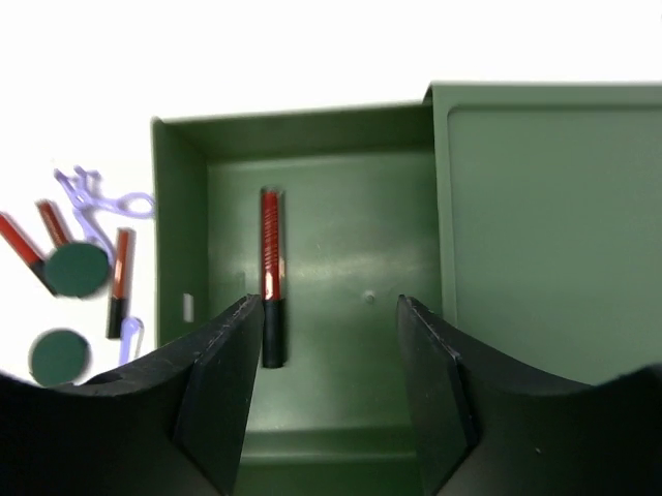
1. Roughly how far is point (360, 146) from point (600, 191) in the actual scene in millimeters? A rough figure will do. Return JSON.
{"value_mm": 121}
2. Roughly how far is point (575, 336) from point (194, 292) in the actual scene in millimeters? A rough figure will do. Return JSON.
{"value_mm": 184}
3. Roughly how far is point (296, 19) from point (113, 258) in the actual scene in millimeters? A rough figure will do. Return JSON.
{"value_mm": 301}
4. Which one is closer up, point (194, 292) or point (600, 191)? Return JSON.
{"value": "point (600, 191)"}
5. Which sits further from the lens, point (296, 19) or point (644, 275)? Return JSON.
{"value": "point (296, 19)"}
